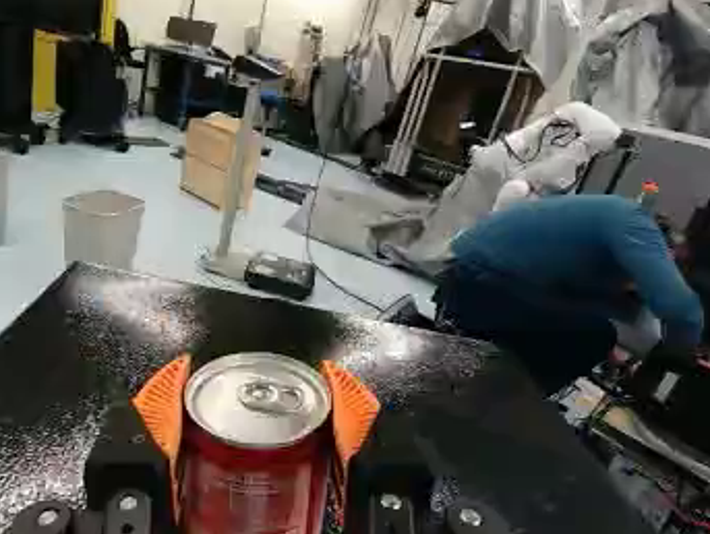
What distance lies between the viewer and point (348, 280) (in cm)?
292.1

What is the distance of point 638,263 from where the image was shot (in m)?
1.525

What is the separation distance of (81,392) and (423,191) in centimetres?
603.3

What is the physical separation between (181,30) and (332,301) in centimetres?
566.6

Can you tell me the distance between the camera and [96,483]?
0.124m

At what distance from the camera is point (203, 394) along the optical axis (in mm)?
175

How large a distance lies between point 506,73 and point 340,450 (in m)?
5.487

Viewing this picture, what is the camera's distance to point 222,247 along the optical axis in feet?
8.303

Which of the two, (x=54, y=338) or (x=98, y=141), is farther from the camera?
(x=98, y=141)

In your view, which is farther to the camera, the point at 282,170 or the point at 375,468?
the point at 282,170

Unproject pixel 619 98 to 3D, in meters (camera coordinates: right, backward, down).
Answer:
(1.609, -3.489, -1.037)

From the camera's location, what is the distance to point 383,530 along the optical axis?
11.9 centimetres

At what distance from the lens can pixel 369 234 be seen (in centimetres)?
366.9

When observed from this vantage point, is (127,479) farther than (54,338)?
No

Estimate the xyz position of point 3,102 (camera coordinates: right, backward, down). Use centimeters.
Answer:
(-268.7, -346.7, -128.0)

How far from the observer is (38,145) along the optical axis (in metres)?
4.022

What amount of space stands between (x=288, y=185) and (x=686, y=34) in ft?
10.316

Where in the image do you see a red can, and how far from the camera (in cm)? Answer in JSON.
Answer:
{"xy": [257, 516], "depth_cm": 17.3}
